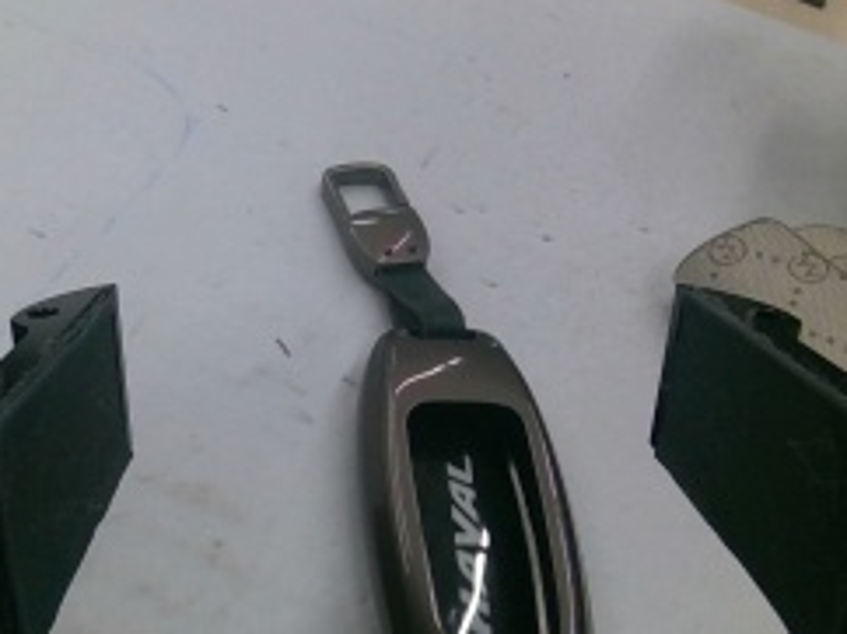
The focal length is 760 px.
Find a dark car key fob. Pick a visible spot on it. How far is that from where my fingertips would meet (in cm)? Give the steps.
Where the fingertips would meet: at (390, 376), depth ≈ 11.4 cm
Dark car key fob: at (467, 499), depth ≈ 14.4 cm
Ahead = object depth − fingertip depth = 14.4 − 11.4 = 3.0 cm
Right of the fingertips ≈ 1.7 cm
Down from the fingertips ≈ 2.5 cm
Straight-line distance = √(ahead² + right² + down²) = √(3.0² + 1.7² + 2.5²) = 4.3 cm
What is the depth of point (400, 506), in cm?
14.1
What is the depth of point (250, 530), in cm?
15.2
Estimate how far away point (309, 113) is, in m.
0.241
